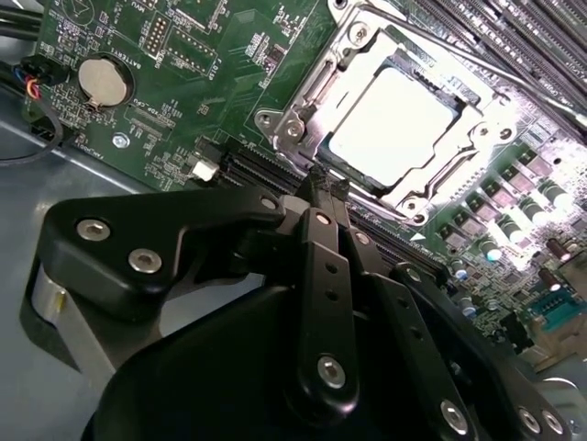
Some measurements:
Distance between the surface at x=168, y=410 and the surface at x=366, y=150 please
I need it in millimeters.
134 millimeters
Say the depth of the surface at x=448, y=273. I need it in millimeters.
203 millimeters
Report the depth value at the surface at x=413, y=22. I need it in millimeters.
139 millimeters
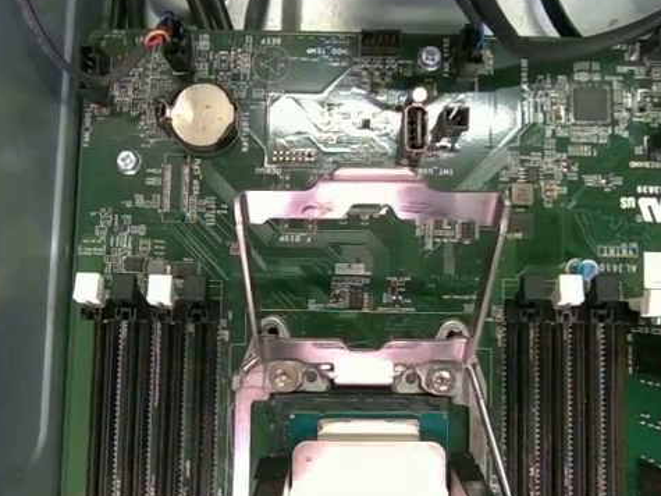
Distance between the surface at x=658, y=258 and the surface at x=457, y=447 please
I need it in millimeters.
86 millimeters
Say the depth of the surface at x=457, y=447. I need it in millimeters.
162 millimeters
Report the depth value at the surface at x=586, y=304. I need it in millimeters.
159 millimeters
